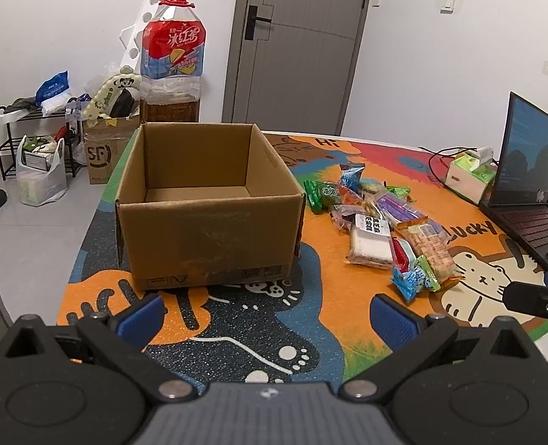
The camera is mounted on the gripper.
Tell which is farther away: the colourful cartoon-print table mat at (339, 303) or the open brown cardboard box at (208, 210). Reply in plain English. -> The colourful cartoon-print table mat, I'd say.
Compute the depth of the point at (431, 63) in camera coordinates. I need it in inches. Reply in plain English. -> 49.8 inches.
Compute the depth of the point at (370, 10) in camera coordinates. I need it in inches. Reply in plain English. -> Its depth is about 66.5 inches.
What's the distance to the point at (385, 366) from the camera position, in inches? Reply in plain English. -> 2.7 inches or so.
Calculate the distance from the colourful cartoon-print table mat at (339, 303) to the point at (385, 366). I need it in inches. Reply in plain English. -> I get 9.6 inches.
